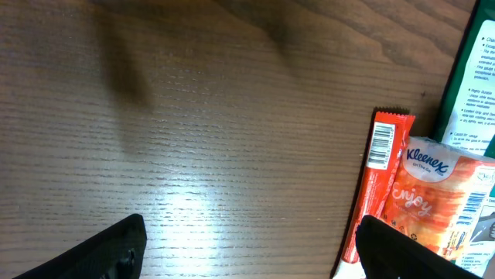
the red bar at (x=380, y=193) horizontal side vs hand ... right
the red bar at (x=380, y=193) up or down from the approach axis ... down
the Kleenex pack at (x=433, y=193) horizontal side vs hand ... right
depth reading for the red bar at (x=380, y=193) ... 18.5cm
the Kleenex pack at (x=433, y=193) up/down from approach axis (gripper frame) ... 3.1cm down
